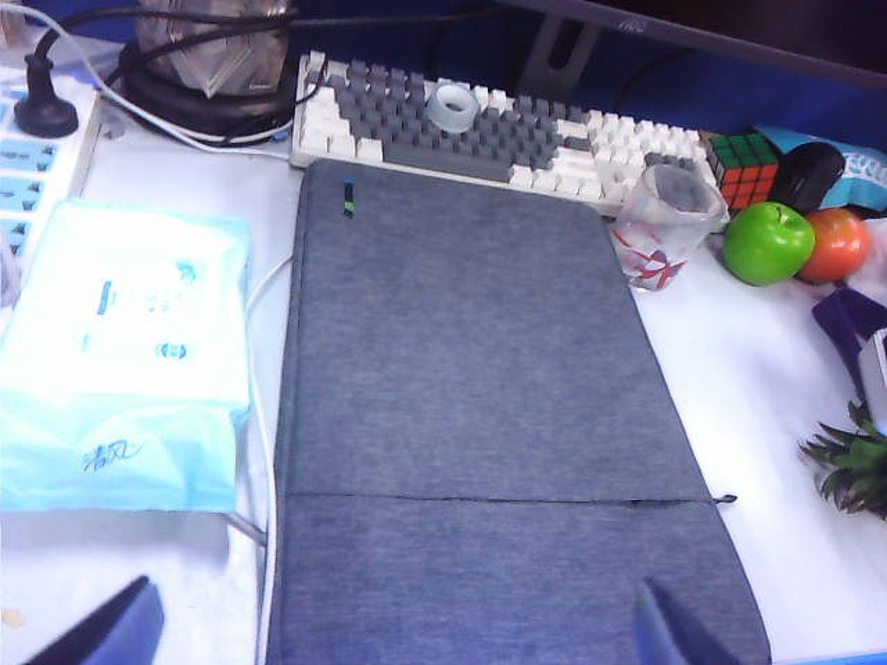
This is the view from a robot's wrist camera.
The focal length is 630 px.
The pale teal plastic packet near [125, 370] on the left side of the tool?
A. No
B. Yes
B
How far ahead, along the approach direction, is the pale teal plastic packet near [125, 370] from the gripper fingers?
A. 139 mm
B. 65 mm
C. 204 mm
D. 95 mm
C
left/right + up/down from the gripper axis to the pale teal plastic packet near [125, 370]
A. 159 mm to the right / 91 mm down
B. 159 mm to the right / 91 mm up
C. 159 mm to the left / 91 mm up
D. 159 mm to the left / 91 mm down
D
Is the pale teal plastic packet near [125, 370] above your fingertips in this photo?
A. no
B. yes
B
